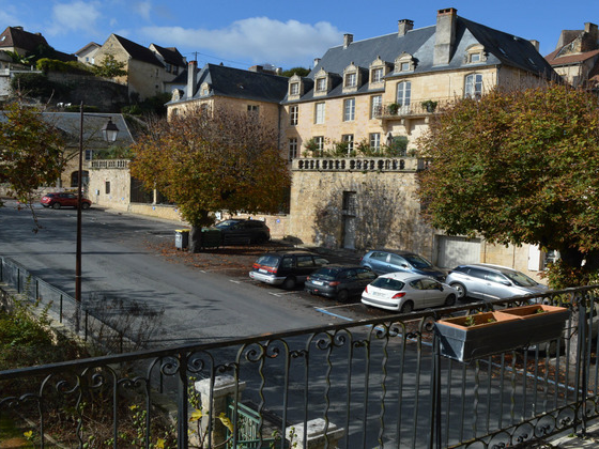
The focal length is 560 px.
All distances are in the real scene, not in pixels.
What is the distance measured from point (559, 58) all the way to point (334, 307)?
4440cm

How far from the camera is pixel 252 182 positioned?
29405 millimetres

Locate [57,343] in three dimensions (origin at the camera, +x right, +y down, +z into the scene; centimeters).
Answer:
(-529, 261, 1216)

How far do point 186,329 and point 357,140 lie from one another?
98.9ft

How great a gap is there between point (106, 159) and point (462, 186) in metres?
42.3

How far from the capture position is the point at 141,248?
29.3 metres

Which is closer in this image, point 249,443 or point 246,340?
point 246,340

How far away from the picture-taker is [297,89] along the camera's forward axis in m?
49.3

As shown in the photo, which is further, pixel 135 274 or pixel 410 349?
pixel 135 274

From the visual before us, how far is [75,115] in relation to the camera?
184 feet

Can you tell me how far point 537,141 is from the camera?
12.9 metres

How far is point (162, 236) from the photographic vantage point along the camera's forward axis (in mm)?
34143

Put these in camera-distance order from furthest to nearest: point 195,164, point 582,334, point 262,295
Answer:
point 195,164 > point 262,295 > point 582,334

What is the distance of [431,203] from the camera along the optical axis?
16.3 meters

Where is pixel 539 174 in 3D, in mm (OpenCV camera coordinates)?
(5891, -1220, 13583)

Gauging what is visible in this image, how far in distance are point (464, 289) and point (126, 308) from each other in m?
12.5

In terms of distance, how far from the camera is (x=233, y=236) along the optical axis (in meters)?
32.5

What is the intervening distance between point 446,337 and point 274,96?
50054 millimetres

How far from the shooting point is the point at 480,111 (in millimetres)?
15315

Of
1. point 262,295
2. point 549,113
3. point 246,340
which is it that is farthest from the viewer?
point 262,295

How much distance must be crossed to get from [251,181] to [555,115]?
1840 centimetres

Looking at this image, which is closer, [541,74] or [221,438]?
[221,438]

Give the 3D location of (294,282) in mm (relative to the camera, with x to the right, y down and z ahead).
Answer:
(-192, 2343, 22314)
